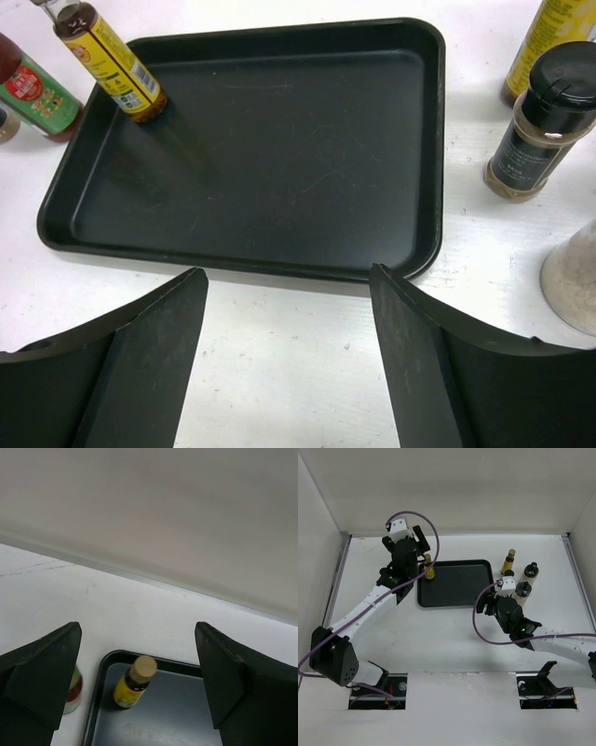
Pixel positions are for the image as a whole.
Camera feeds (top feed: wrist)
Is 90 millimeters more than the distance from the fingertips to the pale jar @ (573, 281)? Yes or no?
no
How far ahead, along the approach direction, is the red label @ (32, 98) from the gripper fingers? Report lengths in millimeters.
about 229 millimeters
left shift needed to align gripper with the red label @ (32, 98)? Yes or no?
yes
